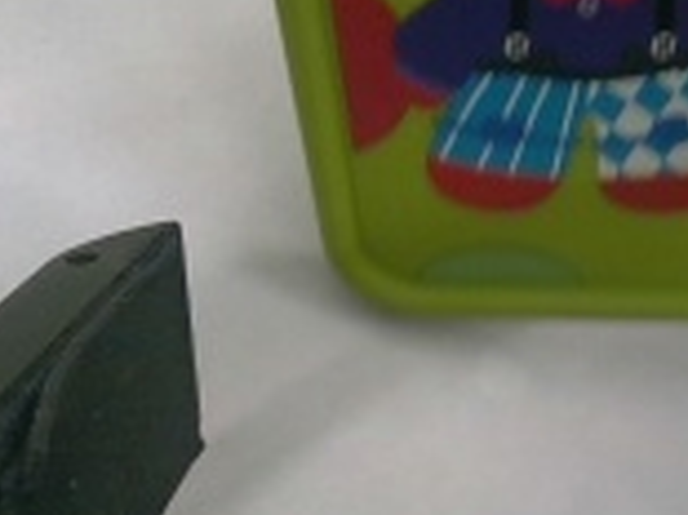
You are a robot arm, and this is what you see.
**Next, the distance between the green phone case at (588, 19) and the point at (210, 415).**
78 mm

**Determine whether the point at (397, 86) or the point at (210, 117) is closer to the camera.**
the point at (397, 86)

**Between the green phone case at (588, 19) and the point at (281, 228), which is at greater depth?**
the point at (281, 228)

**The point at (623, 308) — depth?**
139 mm

